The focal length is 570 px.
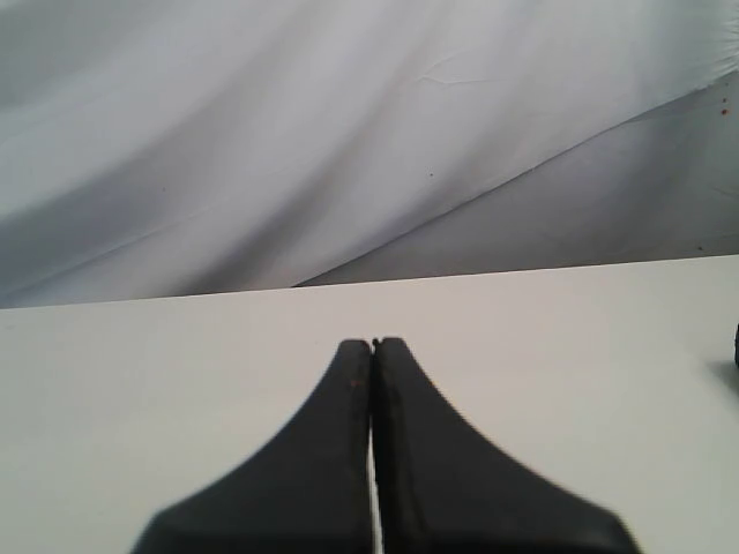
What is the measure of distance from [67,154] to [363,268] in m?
0.494

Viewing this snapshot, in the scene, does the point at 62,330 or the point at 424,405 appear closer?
the point at 424,405

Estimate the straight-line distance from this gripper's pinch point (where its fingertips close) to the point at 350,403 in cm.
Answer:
3.2

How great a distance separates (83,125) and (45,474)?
569 mm

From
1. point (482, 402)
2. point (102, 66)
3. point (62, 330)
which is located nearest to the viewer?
point (482, 402)

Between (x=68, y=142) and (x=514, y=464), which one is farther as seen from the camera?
(x=68, y=142)

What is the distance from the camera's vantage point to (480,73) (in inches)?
35.68

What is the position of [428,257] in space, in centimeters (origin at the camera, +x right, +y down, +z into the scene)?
(11.0, 1.2, 101.1)

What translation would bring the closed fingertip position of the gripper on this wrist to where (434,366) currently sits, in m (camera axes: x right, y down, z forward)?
(0.062, 0.076, 0.414)

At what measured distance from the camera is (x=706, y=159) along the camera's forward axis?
1.017 meters

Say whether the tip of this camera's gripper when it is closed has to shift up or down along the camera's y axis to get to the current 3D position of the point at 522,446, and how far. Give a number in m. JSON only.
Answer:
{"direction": "down", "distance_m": 0.113}

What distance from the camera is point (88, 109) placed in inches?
33.00

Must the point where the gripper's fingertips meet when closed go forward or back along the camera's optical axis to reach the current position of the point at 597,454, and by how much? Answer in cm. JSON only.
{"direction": "forward", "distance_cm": 29.4}

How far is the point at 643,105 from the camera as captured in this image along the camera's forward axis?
964 millimetres

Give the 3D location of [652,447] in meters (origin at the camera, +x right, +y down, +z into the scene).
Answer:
(0.207, 0.142, 0.417)

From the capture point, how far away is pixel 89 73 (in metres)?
0.825

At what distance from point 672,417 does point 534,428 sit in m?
0.107

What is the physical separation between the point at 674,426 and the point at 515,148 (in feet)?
1.998

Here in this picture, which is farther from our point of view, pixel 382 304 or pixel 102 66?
pixel 102 66

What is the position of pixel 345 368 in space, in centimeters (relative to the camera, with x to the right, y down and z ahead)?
(-0.4, 2.1, 10.1)

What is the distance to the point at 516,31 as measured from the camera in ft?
2.926

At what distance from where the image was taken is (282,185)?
91.4cm

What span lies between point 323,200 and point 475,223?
0.272 metres

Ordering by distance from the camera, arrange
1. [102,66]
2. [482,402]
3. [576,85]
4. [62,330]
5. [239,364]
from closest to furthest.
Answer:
[482,402] < [239,364] < [62,330] < [102,66] < [576,85]

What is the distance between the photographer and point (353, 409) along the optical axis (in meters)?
0.087

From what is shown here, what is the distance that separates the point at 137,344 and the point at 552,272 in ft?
1.620

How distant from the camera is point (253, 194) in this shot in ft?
2.992
